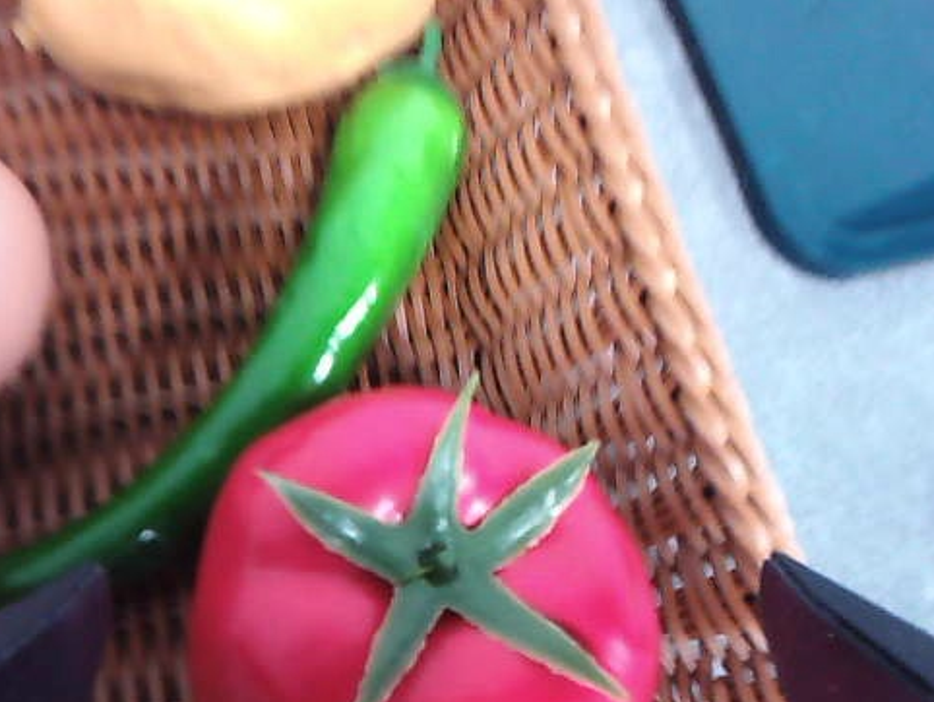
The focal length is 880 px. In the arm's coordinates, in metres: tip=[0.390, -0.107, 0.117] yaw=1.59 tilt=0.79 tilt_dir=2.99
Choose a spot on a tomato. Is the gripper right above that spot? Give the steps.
Tomato: pixel (427, 613)
Where the gripper would land: (435, 593)
Offset right in the picture ≈ -0.001 m
Offset up in the picture ≈ -0.003 m
Picture right, in the arm's axes = (cos(yaw), sin(yaw)) = (cos(1.59), sin(1.59)) = (-0.019, 1.000)
Picture up, in the arm's axes = (-sin(yaw), cos(yaw)) = (-1.000, -0.019)
Move = offset right * picture right + offset up * picture up = -0.001 * (-0.019, 1.000) + (-0.003) * (-1.000, -0.019) = (0.003, -0.001) m
New position = tip + move = (0.390, -0.107) + (0.003, -0.001) = (0.393, -0.108) m
Distance to move = sqrt(0.003^2 + (-0.001)^2) = 0.003 m
Lined up (within 0.02 m)? 0.003 < 0.02, so yes
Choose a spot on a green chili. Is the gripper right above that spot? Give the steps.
Green chili: pixel (328, 291)
Where the gripper would land: (435, 593)
Offset right in the picture ≈ -0.017 m
Offset up in the picture ≈ 0.069 m
Picture right, in the arm's axes = (cos(yaw), sin(yaw)) = (cos(1.59), sin(1.59)) = (-0.019, 1.000)
Picture up, in the arm's axes = (-sin(yaw), cos(yaw)) = (-1.000, -0.019)
Move = offset right * picture right + offset up * picture up = -0.017 * (-0.019, 1.000) + 0.069 * (-1.000, -0.019) = (-0.069, -0.018) m
New position = tip + move = (0.390, -0.107) + (-0.069, -0.018) = (0.321, -0.125) m
Distance to move = sqrt((-0.069)^2 + (-0.018)^2) = 0.071 m
Lined up (within 0.02 m)? 0.071 >= 0.02, so no
